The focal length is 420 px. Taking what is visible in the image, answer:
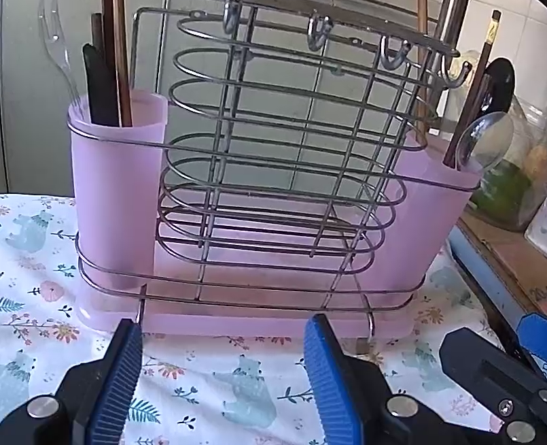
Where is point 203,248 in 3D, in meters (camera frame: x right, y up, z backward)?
(-0.054, -0.020, -0.324)

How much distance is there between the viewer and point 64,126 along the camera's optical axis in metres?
0.922

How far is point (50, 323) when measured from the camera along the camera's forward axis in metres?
0.277

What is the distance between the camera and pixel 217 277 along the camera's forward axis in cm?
31.4

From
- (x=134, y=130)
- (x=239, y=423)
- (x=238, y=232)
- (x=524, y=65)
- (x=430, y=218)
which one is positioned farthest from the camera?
(x=524, y=65)

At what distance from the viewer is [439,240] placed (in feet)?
0.974

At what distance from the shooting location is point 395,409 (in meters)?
0.077

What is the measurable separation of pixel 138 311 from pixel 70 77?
0.797m

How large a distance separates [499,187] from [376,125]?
67.4 cm

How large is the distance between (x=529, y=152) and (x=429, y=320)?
1.076ft

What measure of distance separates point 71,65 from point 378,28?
868 mm

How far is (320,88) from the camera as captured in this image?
104.2 cm

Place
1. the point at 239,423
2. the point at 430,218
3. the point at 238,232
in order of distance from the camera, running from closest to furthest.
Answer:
the point at 239,423 → the point at 430,218 → the point at 238,232

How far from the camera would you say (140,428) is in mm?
233

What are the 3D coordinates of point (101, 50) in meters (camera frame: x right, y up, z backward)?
(-0.102, 0.106, -0.225)

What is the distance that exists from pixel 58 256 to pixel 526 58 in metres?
1.009

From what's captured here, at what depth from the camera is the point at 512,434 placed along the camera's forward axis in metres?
0.068

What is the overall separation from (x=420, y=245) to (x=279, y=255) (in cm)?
11.9

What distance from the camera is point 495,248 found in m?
0.478

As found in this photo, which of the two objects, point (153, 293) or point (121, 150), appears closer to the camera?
point (121, 150)

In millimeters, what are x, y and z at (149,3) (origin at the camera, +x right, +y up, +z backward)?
(-263, 491, -814)

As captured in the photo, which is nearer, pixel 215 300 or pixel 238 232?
pixel 215 300

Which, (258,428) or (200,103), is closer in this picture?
(258,428)
